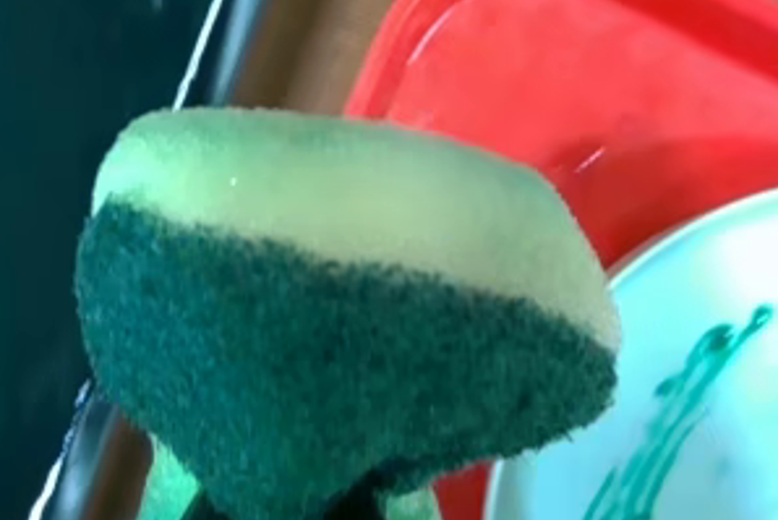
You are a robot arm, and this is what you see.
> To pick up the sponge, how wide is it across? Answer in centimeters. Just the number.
4.9
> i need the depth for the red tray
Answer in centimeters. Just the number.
22.4
